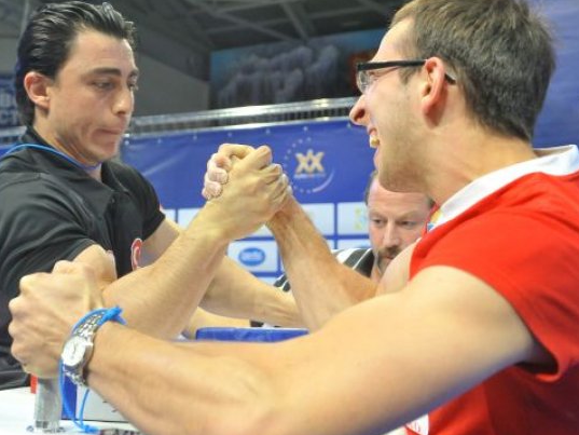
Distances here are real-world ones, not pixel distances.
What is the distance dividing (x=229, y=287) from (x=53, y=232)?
0.73m

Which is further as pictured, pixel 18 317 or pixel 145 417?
pixel 18 317

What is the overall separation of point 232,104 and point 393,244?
1049cm

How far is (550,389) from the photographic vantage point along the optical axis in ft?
2.89

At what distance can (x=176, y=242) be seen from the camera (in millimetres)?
1475

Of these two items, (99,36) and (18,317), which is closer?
(18,317)

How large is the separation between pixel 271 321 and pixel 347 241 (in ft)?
7.19

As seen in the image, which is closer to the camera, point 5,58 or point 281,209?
point 281,209

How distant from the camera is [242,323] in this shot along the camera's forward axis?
2.78 m

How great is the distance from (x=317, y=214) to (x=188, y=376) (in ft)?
11.8

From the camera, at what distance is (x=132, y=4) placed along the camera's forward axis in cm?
1191

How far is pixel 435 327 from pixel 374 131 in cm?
56

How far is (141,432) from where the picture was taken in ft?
2.69

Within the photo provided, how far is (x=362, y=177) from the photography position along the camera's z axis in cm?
428

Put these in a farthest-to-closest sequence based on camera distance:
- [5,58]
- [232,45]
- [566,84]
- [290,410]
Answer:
1. [232,45]
2. [5,58]
3. [566,84]
4. [290,410]

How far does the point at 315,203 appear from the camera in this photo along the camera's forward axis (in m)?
4.36

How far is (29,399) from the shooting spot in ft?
4.03

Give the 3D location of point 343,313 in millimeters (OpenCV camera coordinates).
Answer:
(62, 111, 834)

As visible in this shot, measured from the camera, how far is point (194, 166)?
4.65 m

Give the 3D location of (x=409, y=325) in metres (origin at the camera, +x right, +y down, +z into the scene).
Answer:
(0.12, 0.11, 0.76)

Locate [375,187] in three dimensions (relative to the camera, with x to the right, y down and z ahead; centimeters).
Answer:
(35, -13, 294)

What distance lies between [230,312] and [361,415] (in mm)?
1395

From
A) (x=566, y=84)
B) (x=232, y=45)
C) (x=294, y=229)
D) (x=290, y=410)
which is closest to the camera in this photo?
(x=290, y=410)
